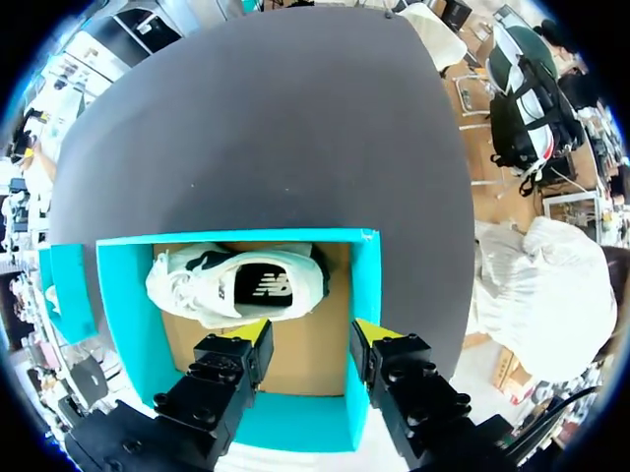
Straight-line distance, pixel <237, 257> to the shoebox seen at <227, 237>?
Options: 4 cm | 6 cm
-> 6 cm
In this picture, how far from the camera is the shoebox seen at <227, 237>?
Options: 25 cm | 17 cm | 37 cm | 55 cm
-> 17 cm
Compute the depth of pixel <353, 94> in camera coordinates.
Options: 29 cm | 14 cm
-> 29 cm
Give me the depth of pixel <148, 248>.
Options: 30 cm | 21 cm
-> 30 cm
Which is further off, pixel <237, 257> or pixel <207, 88>?
Options: pixel <237, 257> | pixel <207, 88>
-> pixel <207, 88>
How far is pixel <472, 260> from me, looking through this camera?
Options: 29 cm | 57 cm
-> 29 cm
